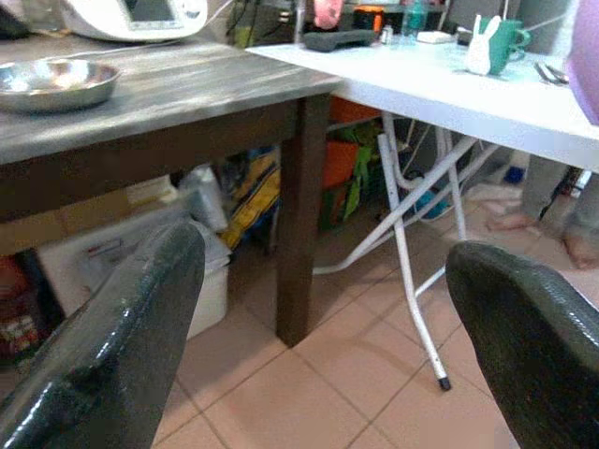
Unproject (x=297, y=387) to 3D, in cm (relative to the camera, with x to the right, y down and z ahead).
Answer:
(-2.1, 40.7, 93.0)

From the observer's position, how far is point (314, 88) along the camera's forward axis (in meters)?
0.61

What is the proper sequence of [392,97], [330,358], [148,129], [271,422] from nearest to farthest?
1. [148,129]
2. [392,97]
3. [271,422]
4. [330,358]

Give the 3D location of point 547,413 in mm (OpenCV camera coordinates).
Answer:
(43, 34, 66)

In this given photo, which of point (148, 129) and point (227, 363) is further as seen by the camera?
point (227, 363)

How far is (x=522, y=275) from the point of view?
0.245 ft

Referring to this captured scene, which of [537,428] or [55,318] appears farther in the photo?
[55,318]

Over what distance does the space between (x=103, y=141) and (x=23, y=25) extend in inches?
22.84

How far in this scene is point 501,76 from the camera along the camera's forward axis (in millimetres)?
774

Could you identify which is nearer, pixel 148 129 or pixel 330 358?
pixel 148 129

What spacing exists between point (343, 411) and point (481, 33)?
0.87 m

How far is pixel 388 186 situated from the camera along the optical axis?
969mm

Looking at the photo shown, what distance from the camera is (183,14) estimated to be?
2.636ft

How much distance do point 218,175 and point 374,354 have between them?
0.67 meters

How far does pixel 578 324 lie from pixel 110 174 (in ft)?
1.61

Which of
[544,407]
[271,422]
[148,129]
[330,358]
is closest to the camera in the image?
[544,407]

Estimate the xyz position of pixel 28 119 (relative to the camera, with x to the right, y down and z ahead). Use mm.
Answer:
(-301, -113, 404)

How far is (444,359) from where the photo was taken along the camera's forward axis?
1.03 metres

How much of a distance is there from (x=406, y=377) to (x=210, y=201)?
2.327 feet

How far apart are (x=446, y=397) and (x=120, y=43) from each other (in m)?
1.11

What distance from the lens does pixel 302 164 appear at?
71.0cm

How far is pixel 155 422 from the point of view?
0.243 ft

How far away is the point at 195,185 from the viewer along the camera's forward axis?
1062mm
